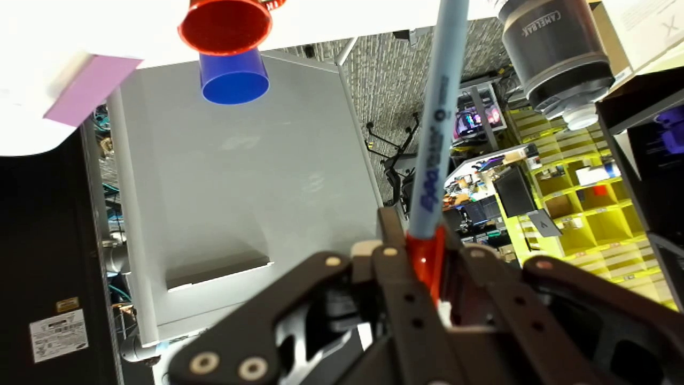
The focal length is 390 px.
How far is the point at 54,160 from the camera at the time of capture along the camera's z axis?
30.49 inches

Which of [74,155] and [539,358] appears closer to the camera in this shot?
[539,358]

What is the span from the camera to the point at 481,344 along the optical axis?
0.090m

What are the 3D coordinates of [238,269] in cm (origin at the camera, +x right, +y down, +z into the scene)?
(-31.8, 23.6, 119.4)

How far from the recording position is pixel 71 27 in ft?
0.755

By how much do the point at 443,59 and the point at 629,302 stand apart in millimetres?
86

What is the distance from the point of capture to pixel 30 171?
0.762 meters

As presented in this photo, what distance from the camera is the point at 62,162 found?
0.776m

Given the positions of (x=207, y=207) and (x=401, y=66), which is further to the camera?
(x=401, y=66)

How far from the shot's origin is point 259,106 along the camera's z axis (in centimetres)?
147.9

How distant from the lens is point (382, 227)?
146 mm

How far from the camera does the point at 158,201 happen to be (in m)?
1.150

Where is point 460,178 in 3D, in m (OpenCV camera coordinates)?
(0.969, -0.114, 3.203)

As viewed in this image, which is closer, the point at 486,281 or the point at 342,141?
the point at 486,281

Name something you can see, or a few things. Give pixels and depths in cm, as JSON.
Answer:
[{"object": "grey marker", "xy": [440, 117], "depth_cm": 12.8}]

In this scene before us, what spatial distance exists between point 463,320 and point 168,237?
114.1 centimetres

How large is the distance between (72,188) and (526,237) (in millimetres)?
3449

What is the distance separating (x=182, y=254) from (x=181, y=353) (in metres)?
1.140
